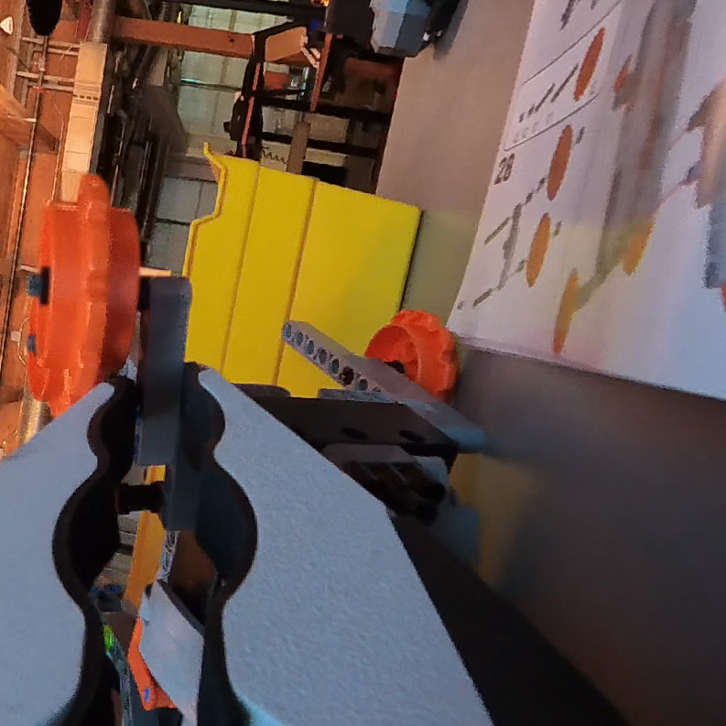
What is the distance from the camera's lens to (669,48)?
0.411 feet

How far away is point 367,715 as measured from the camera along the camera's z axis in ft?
0.230

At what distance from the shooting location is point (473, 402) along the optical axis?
0.219 meters

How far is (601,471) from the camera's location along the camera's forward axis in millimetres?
140

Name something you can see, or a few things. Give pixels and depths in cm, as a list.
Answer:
- orange wheel (81, 297): 11.7 cm
